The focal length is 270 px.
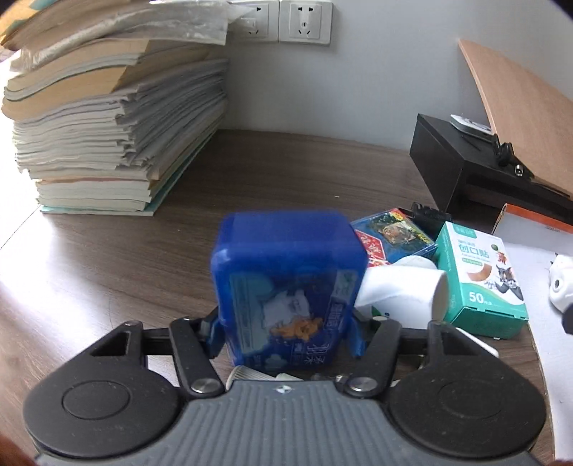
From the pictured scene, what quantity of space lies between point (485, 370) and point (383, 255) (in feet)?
0.479

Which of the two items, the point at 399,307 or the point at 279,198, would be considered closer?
the point at 399,307

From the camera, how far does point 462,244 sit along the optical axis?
0.192m

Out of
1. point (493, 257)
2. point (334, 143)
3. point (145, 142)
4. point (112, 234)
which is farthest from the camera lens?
point (334, 143)

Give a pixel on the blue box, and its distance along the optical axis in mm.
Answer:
(288, 286), 97 mm

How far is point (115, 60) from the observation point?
0.478 feet

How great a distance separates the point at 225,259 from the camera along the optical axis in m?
0.089

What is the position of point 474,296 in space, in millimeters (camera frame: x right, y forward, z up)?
(133, 151, -37)

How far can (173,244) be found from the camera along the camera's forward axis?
8.85 inches

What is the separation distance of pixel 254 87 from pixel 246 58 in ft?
0.186

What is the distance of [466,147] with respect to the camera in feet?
0.842

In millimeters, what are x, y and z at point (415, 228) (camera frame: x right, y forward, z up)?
(119, 224, 15)

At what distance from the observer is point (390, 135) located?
16.66 inches

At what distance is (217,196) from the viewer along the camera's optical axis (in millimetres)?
283

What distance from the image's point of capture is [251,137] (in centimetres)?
42.5

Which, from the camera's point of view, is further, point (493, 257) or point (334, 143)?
point (334, 143)

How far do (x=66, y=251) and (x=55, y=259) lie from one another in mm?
16

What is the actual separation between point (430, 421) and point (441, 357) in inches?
1.17
